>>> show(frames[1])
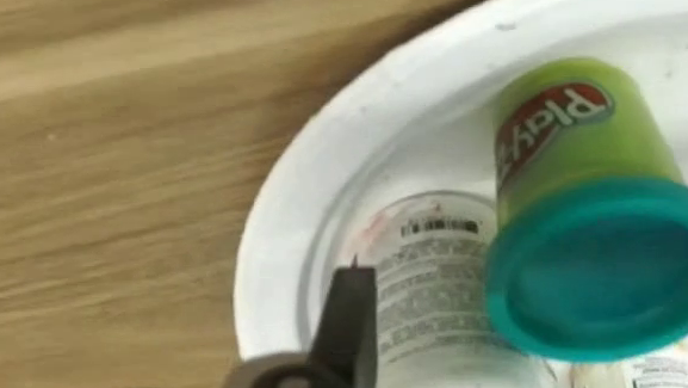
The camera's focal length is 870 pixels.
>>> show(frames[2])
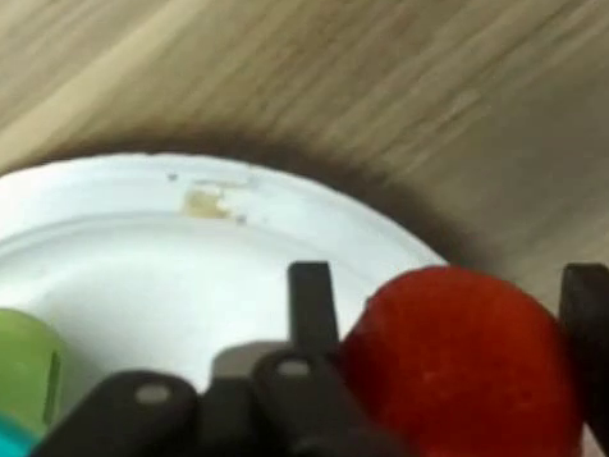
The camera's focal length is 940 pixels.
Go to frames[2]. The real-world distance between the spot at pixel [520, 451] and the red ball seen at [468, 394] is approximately 0.4 in.
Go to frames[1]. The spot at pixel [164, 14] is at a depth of 7.9 in.
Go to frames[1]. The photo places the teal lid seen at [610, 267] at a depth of 6.8 in.
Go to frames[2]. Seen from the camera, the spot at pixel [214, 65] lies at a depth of 9.2 in.
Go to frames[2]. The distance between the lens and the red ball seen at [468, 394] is 5.6 in.
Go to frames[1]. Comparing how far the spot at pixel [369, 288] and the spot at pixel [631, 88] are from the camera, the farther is the spot at pixel [631, 88].
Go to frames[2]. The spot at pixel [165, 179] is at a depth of 9.0 in.
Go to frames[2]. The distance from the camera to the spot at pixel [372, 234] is 9.3 in.
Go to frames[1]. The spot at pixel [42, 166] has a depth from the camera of 9.1 in.
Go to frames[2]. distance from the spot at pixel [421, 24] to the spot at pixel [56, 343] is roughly 5.2 in
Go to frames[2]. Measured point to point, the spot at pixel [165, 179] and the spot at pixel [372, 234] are 2.1 in apart.
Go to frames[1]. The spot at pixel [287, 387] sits 4.5 in from the camera.
